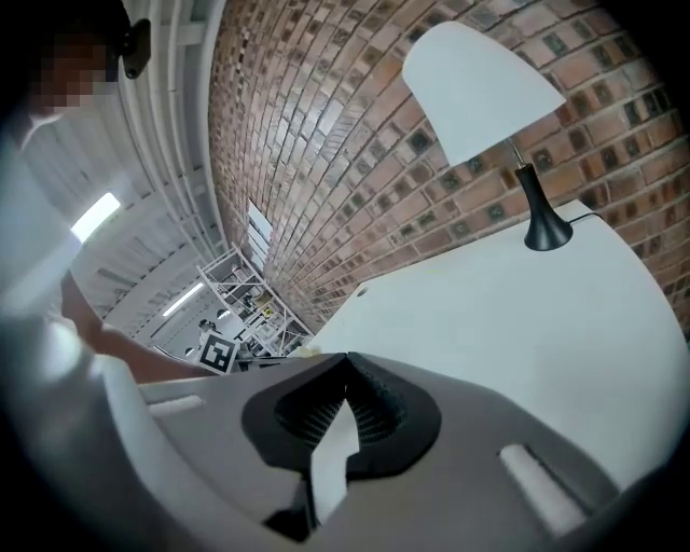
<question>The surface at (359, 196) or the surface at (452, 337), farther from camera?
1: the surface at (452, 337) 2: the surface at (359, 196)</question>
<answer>2</answer>
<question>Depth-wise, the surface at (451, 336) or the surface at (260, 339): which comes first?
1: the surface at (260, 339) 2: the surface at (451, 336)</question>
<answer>2</answer>
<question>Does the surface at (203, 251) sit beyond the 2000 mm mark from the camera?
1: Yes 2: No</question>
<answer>1</answer>
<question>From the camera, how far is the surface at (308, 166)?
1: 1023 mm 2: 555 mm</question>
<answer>2</answer>
